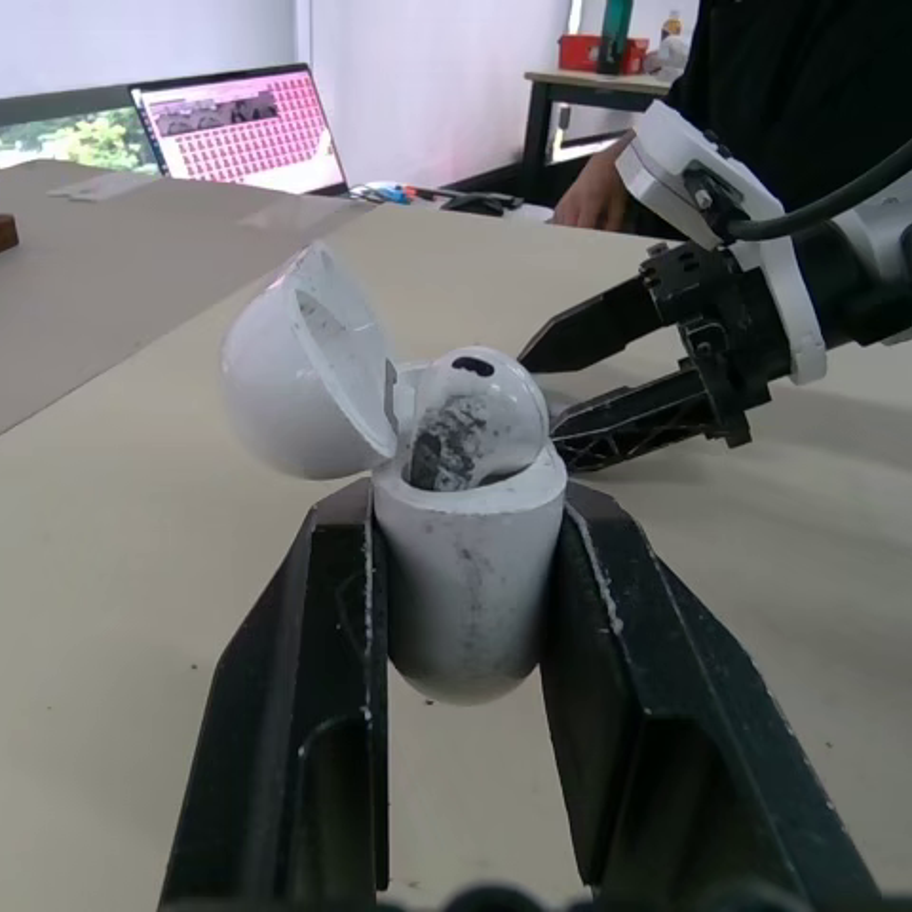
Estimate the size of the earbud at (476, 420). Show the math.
Physical size ≈ 1.4 cm
Opposite edges: (415, 414), (548, 428)
Size in pixels = √((548 − 415)² + (428 − 414)²) = 134 px
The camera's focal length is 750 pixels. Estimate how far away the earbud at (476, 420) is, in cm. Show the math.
Depth = focal length × physical size ÷ size in pixels = 750 × 1.4 ÷ 134 = 7.8 cm
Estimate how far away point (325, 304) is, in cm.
7.6
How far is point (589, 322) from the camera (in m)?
0.312
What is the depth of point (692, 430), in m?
0.270
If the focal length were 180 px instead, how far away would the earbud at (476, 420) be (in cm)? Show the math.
Depth = focal length × physical size ÷ size in pixels = 180 × 1.4 ÷ 134 = 1.9 cm
